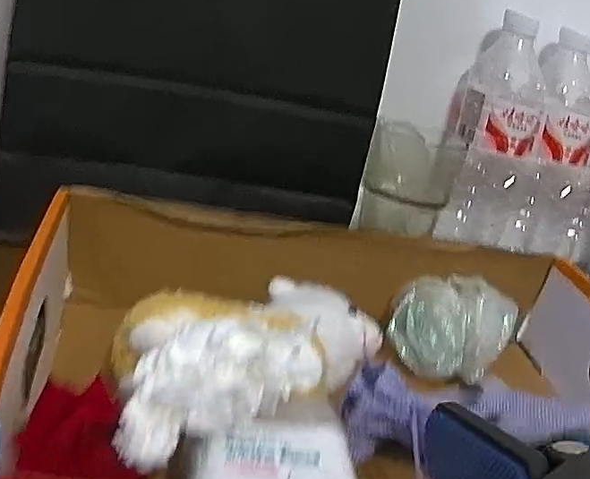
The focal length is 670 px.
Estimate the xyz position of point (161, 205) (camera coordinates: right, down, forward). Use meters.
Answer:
(-0.076, -0.020, 0.378)

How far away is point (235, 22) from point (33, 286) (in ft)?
0.769

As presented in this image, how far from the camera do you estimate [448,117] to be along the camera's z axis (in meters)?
0.598

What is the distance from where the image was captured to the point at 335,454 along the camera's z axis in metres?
0.248

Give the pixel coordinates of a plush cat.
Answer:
[307, 317]

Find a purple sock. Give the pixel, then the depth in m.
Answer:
(397, 406), 0.280 m

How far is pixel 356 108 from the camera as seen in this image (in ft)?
1.481

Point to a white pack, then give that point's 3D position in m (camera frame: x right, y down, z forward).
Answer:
[271, 465], at (-0.007, 0.082, 0.235)

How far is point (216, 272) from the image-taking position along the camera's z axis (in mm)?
397

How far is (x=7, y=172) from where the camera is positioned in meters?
0.427

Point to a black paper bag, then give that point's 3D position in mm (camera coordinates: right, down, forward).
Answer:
(209, 21), at (-54, -142, 420)

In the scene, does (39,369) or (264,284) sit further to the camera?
(264,284)

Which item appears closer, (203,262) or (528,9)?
(203,262)

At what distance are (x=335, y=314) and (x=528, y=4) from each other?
1.282 ft

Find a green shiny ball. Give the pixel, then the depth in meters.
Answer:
(450, 326), 0.380 meters

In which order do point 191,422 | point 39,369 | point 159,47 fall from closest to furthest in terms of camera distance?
point 191,422 < point 39,369 < point 159,47

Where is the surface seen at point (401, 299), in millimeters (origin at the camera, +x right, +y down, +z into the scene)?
(67, 37, 412)

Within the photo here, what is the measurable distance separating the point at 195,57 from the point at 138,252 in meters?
0.138

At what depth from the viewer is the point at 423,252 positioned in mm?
416

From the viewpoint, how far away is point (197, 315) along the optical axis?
301 millimetres

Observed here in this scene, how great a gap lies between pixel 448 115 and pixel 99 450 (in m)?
0.471

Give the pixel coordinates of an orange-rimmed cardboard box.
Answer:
(29, 308)

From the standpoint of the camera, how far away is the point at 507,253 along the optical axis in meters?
0.428
